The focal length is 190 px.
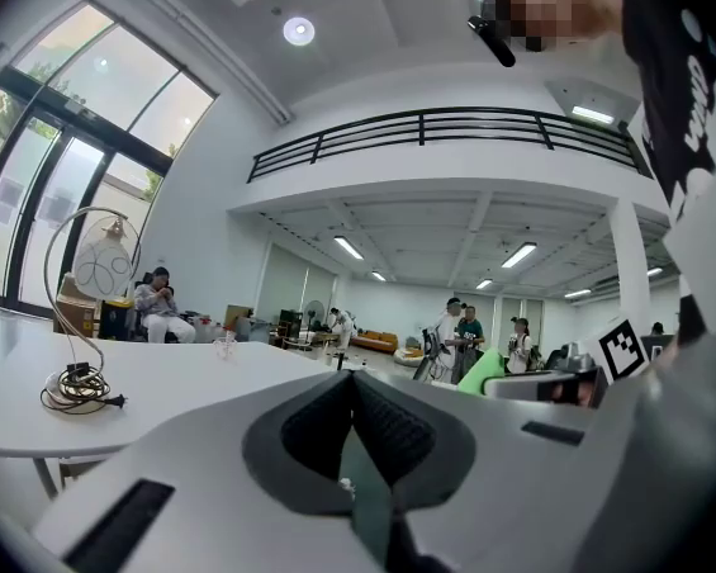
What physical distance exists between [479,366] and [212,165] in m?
4.034

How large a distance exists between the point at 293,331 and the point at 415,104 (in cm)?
490.1

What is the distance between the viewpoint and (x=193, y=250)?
7.941ft

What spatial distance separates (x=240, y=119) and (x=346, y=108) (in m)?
2.090

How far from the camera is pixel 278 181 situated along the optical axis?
2.435 metres

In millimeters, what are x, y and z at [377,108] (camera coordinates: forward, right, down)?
(2393, 351, -2873)

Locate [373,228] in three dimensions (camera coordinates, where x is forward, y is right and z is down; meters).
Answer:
(3.478, 0.291, -1.078)

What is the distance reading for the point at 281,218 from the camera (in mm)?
3628

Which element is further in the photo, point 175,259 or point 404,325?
point 404,325

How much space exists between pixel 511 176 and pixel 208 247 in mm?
4159

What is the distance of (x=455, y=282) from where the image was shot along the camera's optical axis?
5594 millimetres

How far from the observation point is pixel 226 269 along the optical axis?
301.9 cm

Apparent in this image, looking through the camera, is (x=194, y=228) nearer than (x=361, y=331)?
Yes

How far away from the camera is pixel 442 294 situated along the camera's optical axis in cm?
557.7

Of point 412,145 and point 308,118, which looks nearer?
point 412,145

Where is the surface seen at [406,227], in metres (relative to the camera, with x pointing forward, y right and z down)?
(3.260, 0.860, -1.039)

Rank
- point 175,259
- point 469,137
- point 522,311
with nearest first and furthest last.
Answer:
point 469,137 → point 175,259 → point 522,311

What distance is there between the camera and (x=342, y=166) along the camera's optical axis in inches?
80.83

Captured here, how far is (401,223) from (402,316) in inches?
131.32

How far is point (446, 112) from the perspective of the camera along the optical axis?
184.9 centimetres

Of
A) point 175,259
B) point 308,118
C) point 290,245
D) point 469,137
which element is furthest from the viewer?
point 290,245

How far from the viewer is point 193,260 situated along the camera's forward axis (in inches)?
96.00

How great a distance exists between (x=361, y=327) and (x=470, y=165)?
5.330 metres
